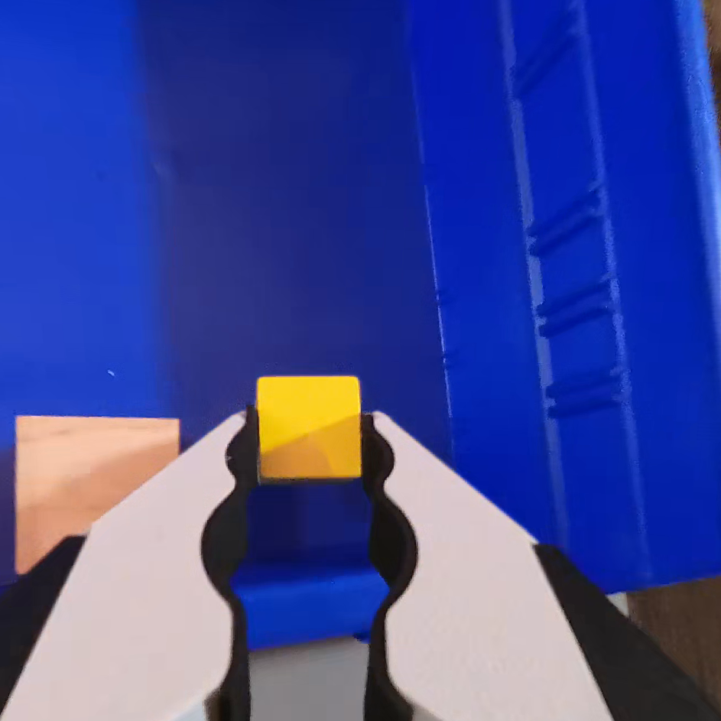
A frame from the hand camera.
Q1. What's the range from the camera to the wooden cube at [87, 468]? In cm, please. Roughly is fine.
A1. 15 cm

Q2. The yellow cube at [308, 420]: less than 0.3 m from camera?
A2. Yes

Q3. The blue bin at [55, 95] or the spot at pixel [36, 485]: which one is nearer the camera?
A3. The spot at pixel [36, 485]

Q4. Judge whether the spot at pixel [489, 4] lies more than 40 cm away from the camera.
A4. No

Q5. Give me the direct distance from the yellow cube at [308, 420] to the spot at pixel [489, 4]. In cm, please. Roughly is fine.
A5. 15 cm

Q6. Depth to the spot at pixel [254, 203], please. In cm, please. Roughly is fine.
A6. 22 cm

